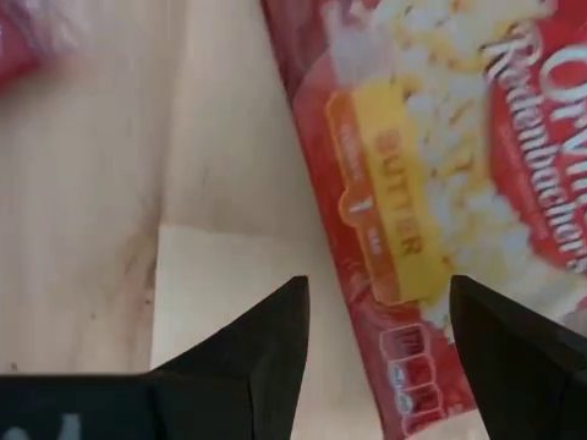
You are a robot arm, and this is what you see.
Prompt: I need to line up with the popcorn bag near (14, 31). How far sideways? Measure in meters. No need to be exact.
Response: 0.09 m left.

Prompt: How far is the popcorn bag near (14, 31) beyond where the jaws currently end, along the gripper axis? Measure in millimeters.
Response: 7 mm along the approach axis.

